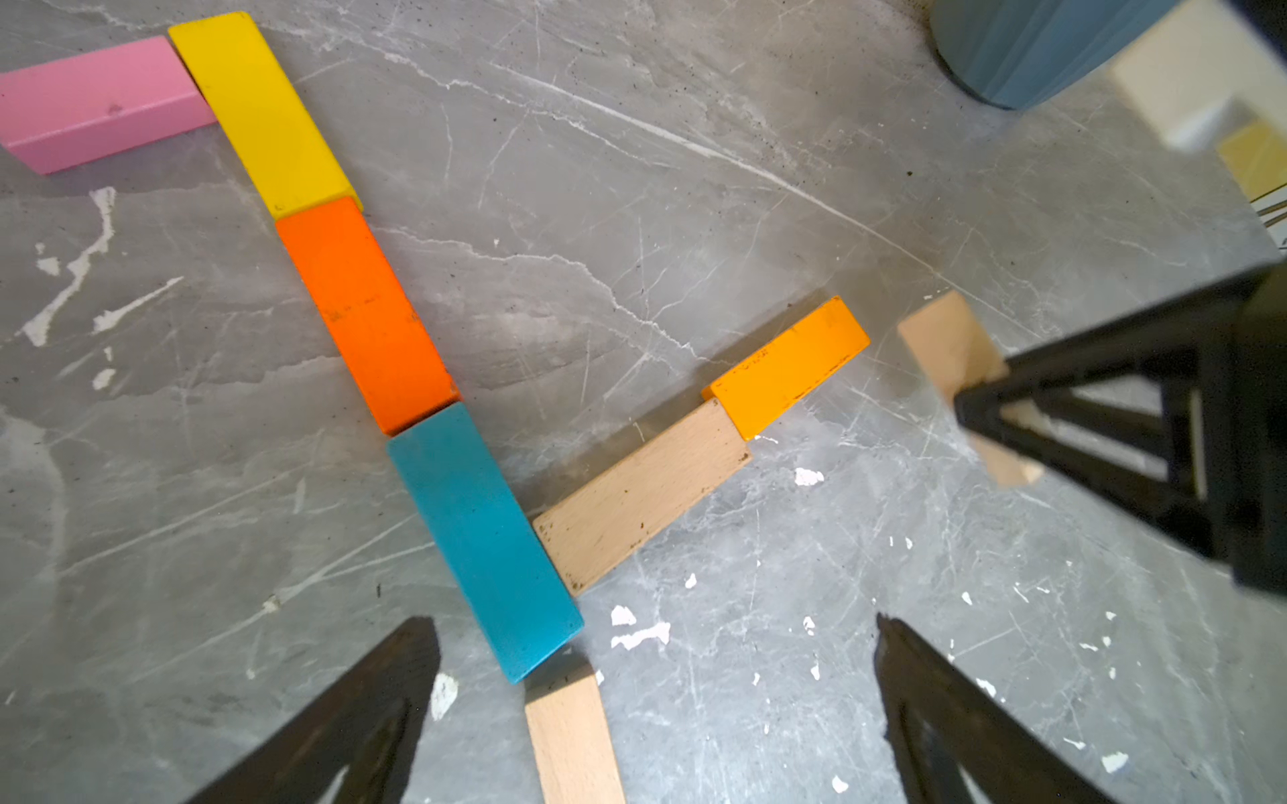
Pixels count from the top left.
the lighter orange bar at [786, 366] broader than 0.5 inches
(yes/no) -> yes
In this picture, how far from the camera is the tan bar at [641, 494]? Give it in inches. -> 7.0
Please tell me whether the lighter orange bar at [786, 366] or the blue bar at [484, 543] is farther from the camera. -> lighter orange bar
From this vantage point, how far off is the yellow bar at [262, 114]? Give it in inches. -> 7.1
